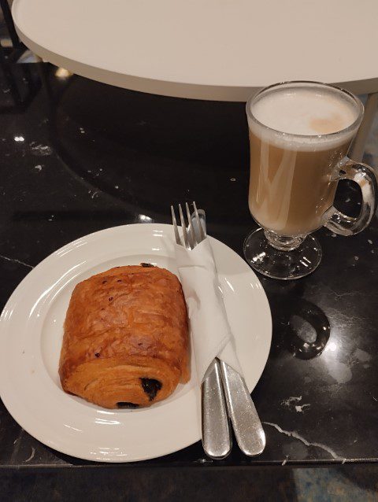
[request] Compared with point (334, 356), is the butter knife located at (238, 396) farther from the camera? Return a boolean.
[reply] False
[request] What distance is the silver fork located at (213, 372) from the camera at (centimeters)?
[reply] About 46.8 cm
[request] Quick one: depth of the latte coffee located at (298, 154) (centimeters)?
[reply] About 50.0 cm
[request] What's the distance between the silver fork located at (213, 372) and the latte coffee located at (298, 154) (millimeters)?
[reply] About 169 mm
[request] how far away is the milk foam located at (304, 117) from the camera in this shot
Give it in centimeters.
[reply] About 52.2 cm
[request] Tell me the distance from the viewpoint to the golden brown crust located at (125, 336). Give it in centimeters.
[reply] About 47.0 cm
